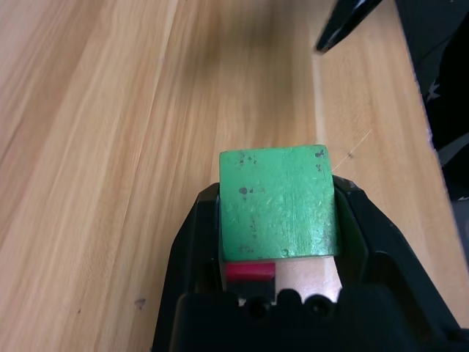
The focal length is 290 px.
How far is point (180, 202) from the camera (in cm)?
20.9
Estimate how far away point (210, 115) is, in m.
0.24
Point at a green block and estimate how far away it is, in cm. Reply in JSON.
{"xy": [278, 202], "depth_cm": 10.1}
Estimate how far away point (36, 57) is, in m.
0.27
